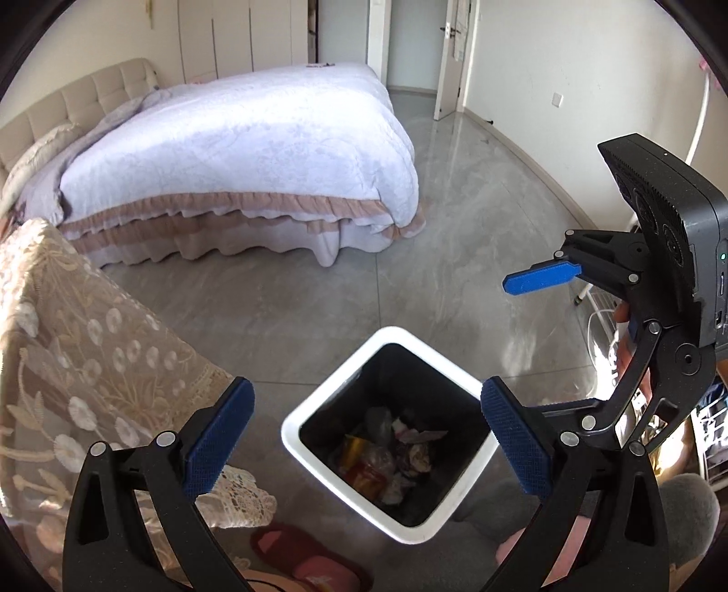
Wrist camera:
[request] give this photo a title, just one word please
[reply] bedroom
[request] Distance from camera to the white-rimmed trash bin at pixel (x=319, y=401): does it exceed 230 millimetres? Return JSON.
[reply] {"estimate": true}
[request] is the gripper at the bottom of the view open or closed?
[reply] it's open, with its two blue-padded fingers spread wide apart.
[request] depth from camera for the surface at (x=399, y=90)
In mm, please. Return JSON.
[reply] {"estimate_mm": 2976}
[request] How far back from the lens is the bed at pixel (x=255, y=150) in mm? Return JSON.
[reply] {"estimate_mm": 536}
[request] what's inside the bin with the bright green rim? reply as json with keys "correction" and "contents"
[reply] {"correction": "the bin's rim is white, not green", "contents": "some bits of trash"}
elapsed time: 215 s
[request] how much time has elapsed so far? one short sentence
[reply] 215 seconds have elapsed.
